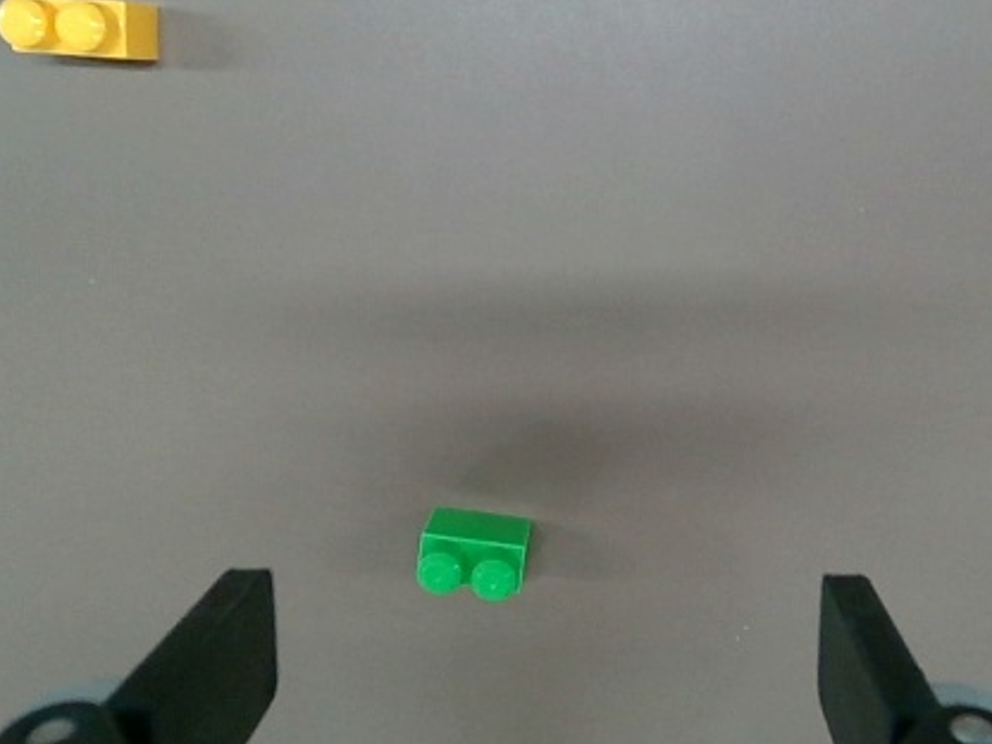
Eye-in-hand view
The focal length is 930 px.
Operator: Tell me the gap between the fingertips and the green brick. Use millimeters.
Robot: 399 millimetres
